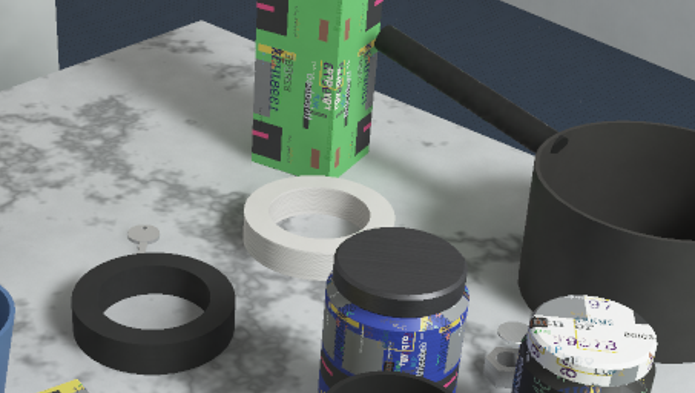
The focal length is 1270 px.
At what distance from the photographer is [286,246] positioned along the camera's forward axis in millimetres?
901

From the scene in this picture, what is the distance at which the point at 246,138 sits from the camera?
43.07 inches

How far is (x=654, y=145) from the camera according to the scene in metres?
0.956

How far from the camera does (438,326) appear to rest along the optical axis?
0.679 m

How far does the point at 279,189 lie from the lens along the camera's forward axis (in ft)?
3.189

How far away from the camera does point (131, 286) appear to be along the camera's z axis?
2.853 ft

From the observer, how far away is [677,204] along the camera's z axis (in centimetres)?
97.0

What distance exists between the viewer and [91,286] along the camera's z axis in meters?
0.840
